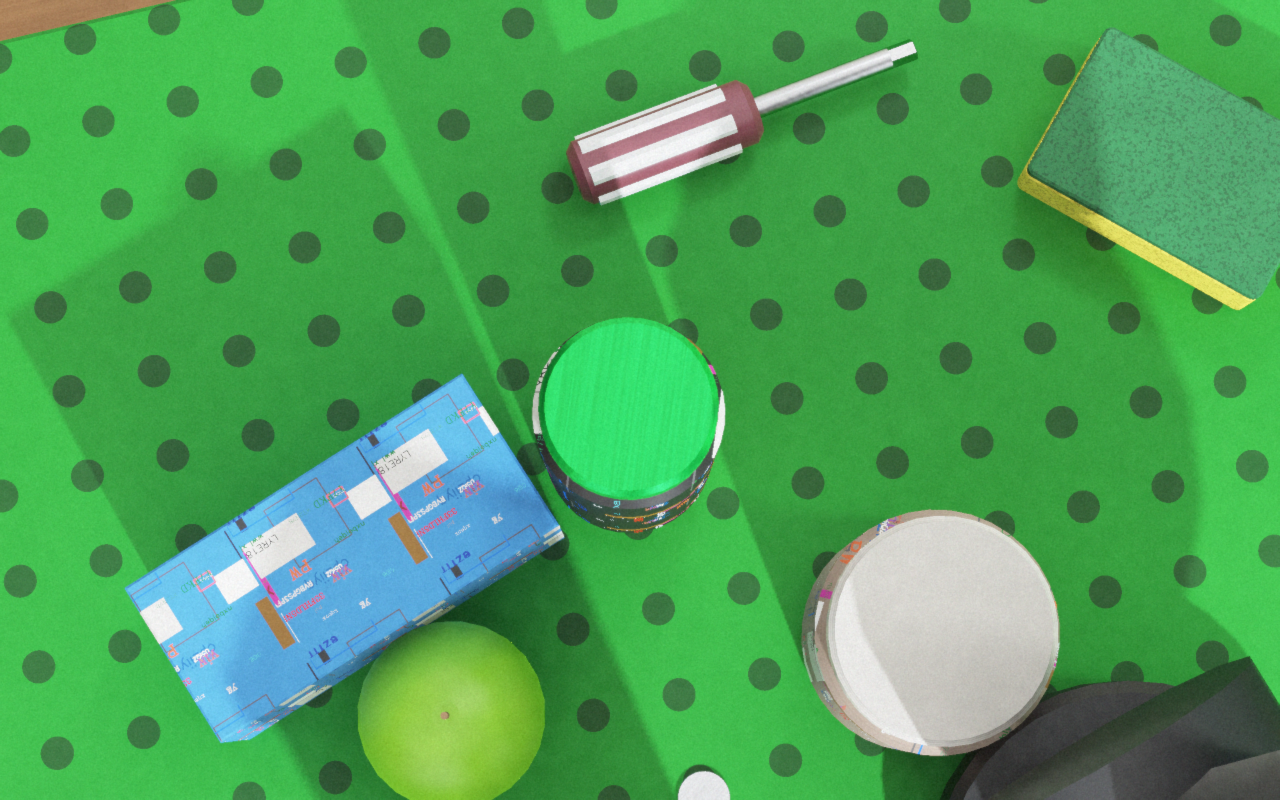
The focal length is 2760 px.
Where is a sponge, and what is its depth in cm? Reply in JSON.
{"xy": [1166, 168], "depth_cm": 98.1}
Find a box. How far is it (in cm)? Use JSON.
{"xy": [344, 562], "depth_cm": 92.5}
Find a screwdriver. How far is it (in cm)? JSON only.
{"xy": [701, 128], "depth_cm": 98.9}
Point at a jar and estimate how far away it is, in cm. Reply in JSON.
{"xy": [628, 423], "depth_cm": 84.9}
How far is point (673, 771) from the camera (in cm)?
99.0
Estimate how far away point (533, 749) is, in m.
0.952
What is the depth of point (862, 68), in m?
1.000
